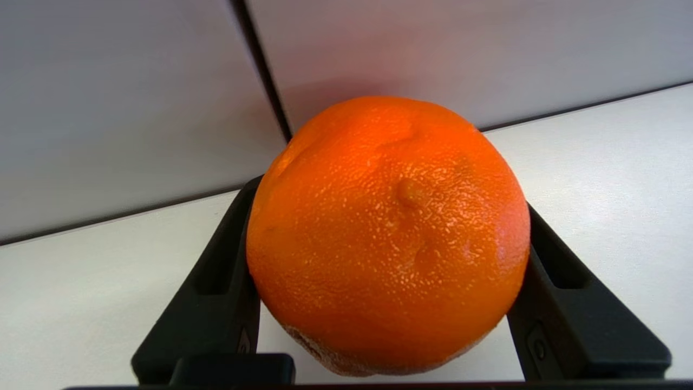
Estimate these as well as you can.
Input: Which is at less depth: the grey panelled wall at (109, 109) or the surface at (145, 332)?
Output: The grey panelled wall at (109, 109)
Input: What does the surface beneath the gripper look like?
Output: It is a plain, smooth, whitish surface.
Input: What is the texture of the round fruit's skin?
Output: Dimpled and slightly bumpy
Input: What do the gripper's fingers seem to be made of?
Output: They seem to be made of black plastic.
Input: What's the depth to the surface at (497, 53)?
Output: ~11.4 cm
